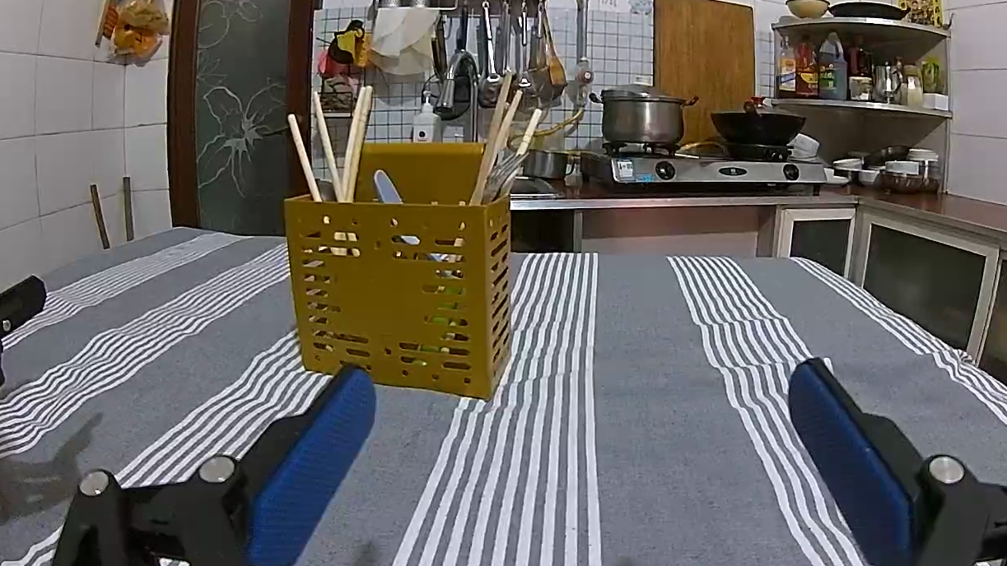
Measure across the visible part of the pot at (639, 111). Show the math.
Actual size ≈ 16.6 cm
Opposite edges: (641, 143), (645, 85)
Size in pixels = √((645 − 641)² + (143 − 85)²) = 58 px
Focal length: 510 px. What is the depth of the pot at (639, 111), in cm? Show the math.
Depth = focal length × actual size / size in pixels = 510 × 16.6 / 58 = 146.0 cm
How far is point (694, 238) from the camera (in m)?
1.36
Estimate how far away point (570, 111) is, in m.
1.71
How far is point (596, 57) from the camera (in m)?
1.75
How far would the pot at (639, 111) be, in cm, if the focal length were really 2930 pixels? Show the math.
Depth = focal length × actual size / size in pixels = 2930 × 16.6 / 58 = 838.6 cm
